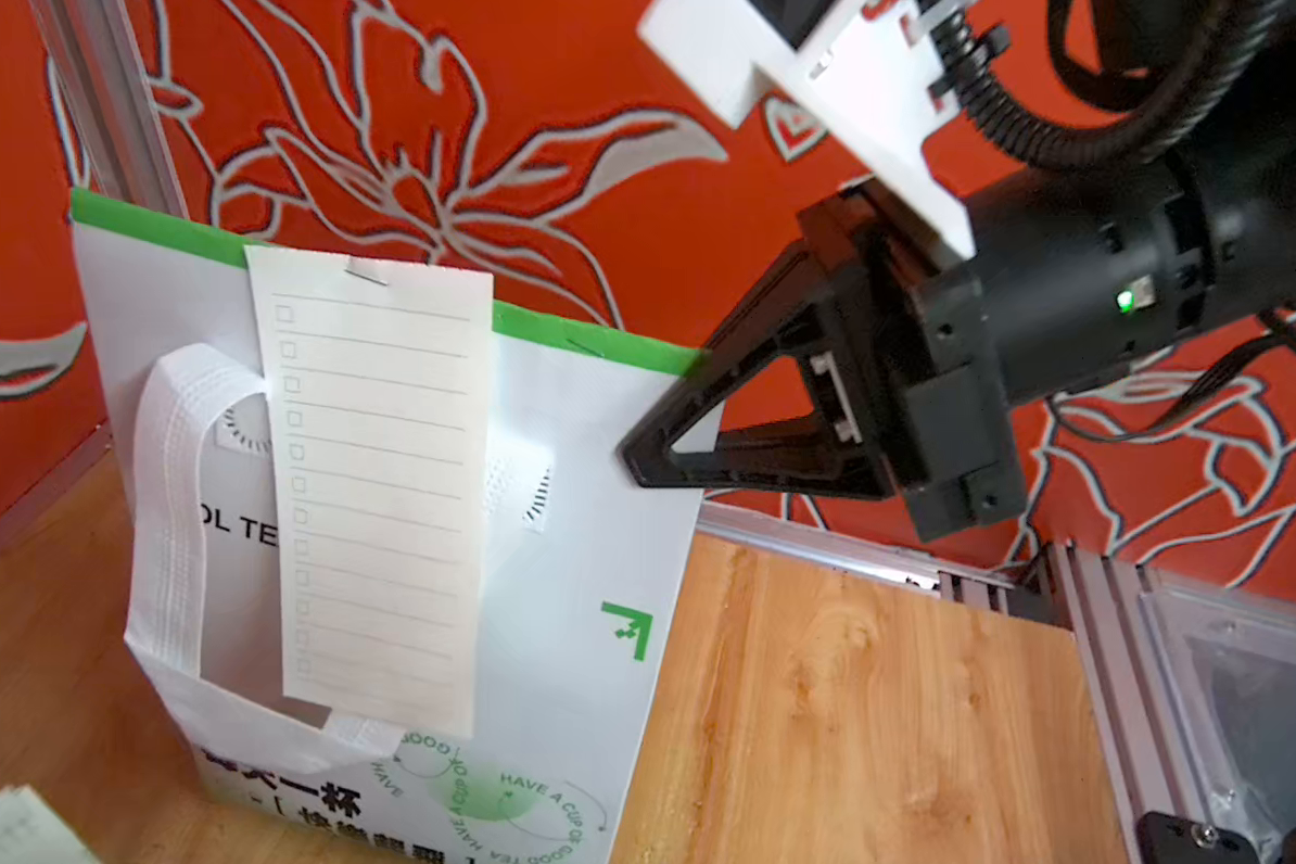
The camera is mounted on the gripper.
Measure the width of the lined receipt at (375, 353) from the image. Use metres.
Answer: 0.07 meters
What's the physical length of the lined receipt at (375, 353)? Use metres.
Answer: 0.16 meters
